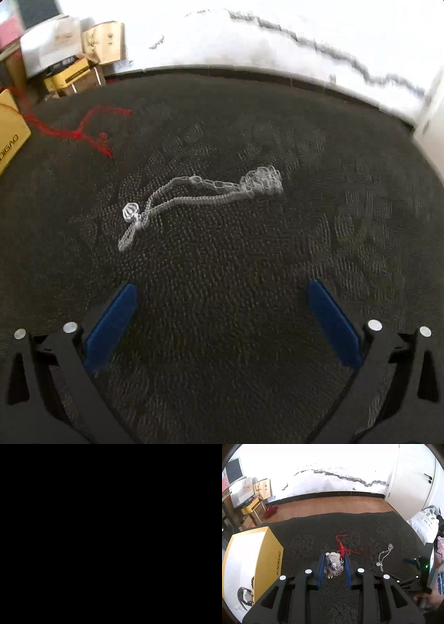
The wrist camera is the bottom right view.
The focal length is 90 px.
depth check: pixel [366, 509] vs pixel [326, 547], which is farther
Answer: Pixel [366, 509].
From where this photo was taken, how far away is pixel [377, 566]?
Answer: About 0.225 m.
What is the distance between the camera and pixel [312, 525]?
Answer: About 0.333 m.
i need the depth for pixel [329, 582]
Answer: About 0.199 m.
